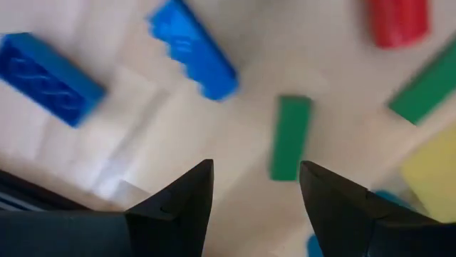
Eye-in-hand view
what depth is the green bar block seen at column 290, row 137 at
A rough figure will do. That's 18 centimetres.
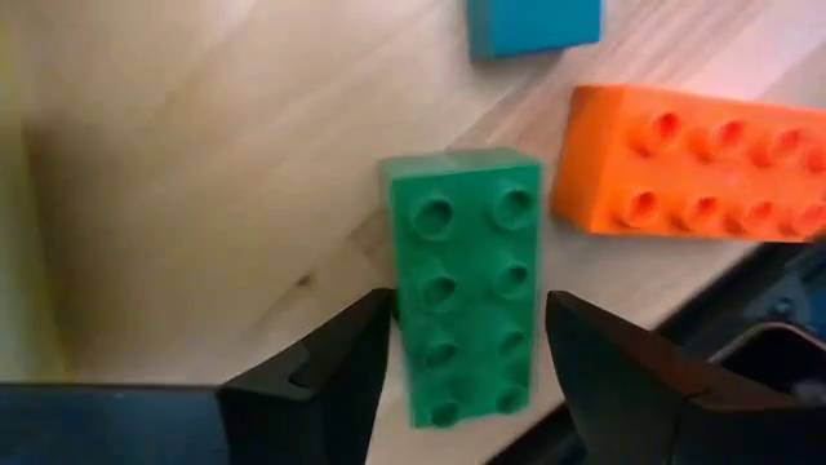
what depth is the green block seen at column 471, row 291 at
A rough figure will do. That's 9 centimetres.
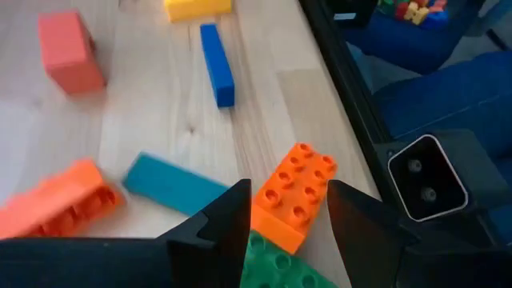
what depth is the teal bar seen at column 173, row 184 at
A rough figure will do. That's 16 centimetres.
